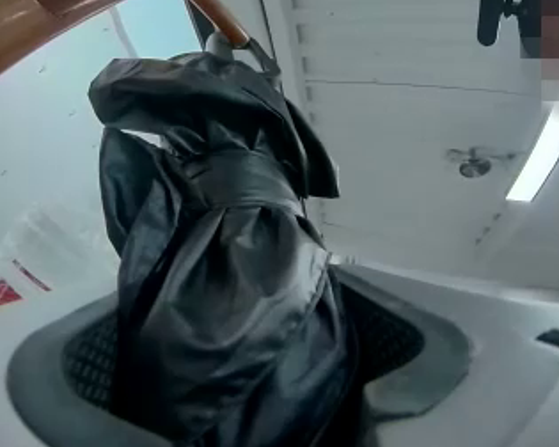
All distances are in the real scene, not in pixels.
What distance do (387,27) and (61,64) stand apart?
1.600m

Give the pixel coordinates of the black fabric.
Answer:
[226, 311]

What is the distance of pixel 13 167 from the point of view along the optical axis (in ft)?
1.965

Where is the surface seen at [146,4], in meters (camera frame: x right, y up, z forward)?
(-0.580, 0.943, 0.820)

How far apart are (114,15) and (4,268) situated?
0.988 meters

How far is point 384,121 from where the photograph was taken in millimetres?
1756

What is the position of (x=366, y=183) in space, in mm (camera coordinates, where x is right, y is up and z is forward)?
(777, 330, 2368)

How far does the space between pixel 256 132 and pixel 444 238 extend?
10.307 feet

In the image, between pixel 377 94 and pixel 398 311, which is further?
pixel 377 94

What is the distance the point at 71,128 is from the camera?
0.744 metres

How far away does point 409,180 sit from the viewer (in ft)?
7.118

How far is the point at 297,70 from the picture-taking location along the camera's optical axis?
147.6cm

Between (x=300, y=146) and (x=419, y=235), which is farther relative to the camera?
(x=419, y=235)

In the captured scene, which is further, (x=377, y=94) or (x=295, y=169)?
(x=377, y=94)

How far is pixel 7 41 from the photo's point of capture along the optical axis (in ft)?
0.177

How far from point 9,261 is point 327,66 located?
1.781 m

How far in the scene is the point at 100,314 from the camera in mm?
79

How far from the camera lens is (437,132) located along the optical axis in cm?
168.7
